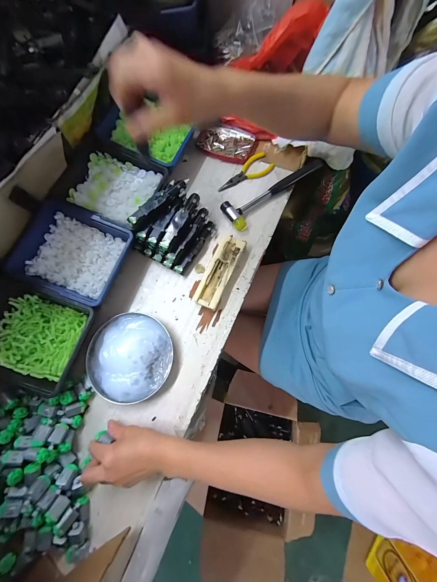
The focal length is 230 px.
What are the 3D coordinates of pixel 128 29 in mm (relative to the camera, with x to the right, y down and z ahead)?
(-152, -443, 384)

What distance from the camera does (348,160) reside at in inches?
18.67

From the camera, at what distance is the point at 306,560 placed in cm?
87.1

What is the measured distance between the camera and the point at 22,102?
343mm

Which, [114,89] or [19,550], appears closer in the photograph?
[114,89]

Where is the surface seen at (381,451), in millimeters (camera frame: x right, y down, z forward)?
(146, 144, 204)

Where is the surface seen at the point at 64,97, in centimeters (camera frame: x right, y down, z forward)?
(-23.3, -29.3, 34.4)

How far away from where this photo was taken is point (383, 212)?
240mm

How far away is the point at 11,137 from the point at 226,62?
47.3 centimetres

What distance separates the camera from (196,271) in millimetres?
436

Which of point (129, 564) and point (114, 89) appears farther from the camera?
point (129, 564)

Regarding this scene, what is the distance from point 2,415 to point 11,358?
0.092m

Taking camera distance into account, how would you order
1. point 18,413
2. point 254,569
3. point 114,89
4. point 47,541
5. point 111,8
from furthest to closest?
1. point 254,569
2. point 111,8
3. point 18,413
4. point 47,541
5. point 114,89

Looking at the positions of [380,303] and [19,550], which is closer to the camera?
[380,303]

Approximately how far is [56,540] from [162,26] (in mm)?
872

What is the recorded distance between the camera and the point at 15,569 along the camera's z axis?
304 mm

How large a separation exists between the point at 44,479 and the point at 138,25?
76.3 cm

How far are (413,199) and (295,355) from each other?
338 mm

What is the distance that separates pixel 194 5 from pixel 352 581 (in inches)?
59.47

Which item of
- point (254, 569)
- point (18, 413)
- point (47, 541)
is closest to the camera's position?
point (47, 541)

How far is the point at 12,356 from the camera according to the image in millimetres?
365

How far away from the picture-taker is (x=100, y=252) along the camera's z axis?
41.6 cm

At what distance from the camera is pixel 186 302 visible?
421 millimetres
